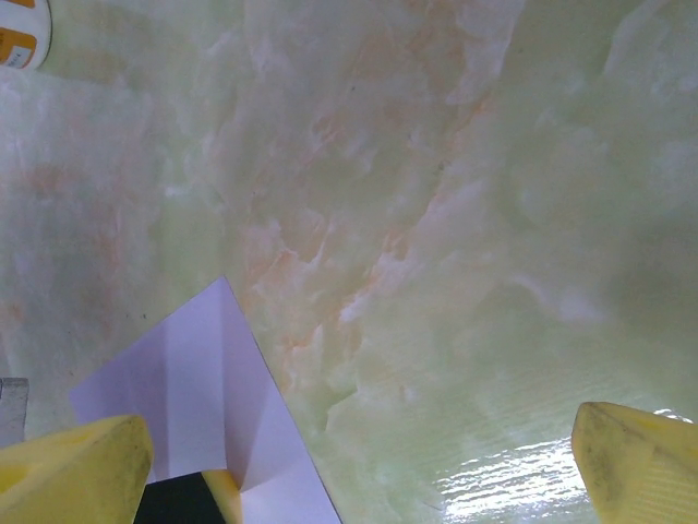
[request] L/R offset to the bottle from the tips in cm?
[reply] Left 17.4 centimeters
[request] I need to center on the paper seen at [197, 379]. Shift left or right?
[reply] Left
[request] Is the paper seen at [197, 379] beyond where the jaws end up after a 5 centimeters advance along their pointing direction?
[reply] Yes
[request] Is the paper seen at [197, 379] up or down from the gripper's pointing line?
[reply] Down
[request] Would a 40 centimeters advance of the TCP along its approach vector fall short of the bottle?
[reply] No
